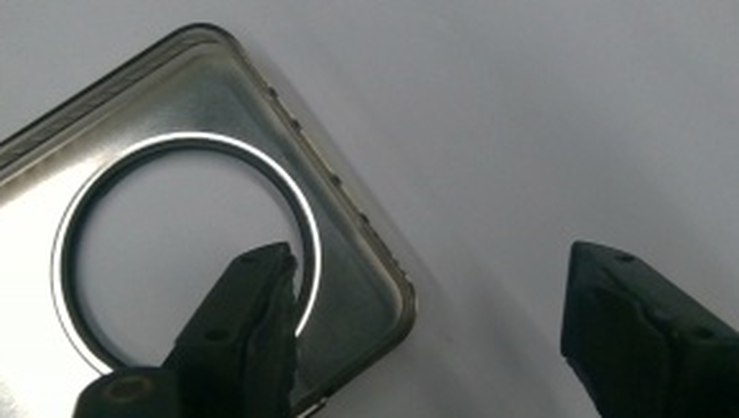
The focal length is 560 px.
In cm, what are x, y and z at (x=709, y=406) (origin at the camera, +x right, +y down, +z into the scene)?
(4.2, 2.4, 6.6)

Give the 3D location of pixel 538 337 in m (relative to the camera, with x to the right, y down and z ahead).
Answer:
(0.038, 0.029, 0.122)

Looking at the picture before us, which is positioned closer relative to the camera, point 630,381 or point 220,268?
point 630,381

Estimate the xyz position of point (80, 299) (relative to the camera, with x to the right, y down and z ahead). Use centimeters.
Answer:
(-6.2, 2.0, 11.9)

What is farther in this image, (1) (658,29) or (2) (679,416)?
(1) (658,29)

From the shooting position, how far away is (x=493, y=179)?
0.13 meters

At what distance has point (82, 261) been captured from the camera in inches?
4.76

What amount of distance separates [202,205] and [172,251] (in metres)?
0.01

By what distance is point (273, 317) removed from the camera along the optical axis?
0.257 feet

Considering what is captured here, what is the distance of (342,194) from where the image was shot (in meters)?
0.13

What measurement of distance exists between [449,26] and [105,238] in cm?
9.3

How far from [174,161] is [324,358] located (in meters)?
0.06

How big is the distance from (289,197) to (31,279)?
5.8 cm

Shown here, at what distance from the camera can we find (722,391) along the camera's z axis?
65 millimetres

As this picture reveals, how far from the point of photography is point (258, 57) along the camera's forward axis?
13.3cm

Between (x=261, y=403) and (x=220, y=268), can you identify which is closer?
(x=261, y=403)

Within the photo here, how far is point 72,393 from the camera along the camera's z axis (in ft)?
0.38

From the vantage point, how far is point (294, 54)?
134 millimetres

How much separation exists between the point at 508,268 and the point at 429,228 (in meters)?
0.02

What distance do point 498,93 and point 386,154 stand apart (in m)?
0.03

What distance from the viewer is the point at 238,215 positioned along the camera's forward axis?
125mm
